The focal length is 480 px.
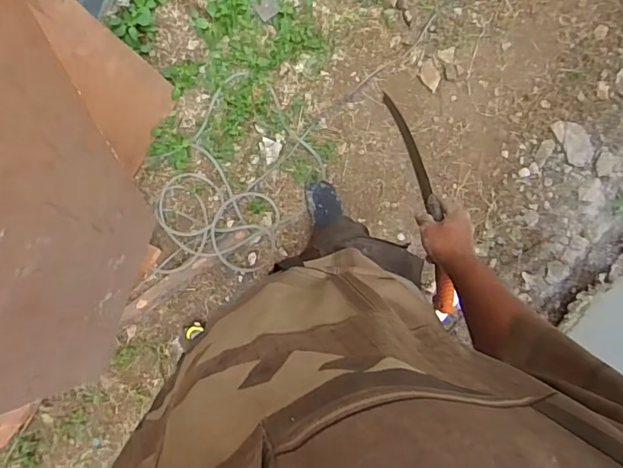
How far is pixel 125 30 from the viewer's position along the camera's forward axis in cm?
125.4

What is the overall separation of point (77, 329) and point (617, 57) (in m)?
1.554

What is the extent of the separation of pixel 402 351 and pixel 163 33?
1263 mm

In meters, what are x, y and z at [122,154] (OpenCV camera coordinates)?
(-0.504, -0.212, 1.289)

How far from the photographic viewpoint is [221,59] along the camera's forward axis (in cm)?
132.6

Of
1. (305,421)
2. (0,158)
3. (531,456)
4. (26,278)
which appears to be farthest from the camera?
(26,278)

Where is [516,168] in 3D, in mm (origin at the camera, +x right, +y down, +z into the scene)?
(592, -190, 1396)

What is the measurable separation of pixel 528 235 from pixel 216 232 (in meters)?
0.885

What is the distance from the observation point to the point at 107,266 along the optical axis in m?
0.935

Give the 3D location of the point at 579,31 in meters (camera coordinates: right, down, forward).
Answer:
(0.768, -0.579, 1.385)

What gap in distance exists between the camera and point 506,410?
0.276m

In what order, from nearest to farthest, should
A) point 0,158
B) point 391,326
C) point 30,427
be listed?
point 391,326 < point 0,158 < point 30,427

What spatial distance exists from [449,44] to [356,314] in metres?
1.178

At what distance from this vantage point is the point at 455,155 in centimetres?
137.8

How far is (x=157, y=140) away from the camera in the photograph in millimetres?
1334

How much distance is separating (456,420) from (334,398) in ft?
0.222

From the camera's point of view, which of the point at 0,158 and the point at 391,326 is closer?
the point at 391,326

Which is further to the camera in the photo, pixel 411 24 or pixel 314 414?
pixel 411 24

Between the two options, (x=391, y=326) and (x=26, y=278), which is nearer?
(x=391, y=326)

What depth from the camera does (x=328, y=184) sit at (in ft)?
4.476

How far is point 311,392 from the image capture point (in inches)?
11.58

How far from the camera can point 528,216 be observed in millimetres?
1395

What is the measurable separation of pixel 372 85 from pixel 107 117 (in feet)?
2.312
